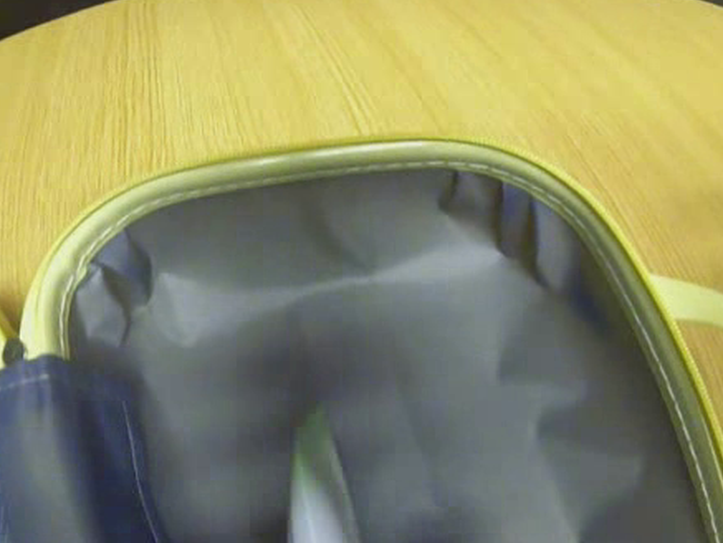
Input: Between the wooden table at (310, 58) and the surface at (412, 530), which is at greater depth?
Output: The wooden table at (310, 58)
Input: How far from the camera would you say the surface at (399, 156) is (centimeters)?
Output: 21 cm
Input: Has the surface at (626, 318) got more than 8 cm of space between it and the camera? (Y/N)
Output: Y
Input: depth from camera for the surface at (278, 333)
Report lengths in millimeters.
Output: 233 mm
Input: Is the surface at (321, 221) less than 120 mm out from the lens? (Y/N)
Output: N
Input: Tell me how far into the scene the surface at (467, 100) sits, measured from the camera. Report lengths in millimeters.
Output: 337 mm
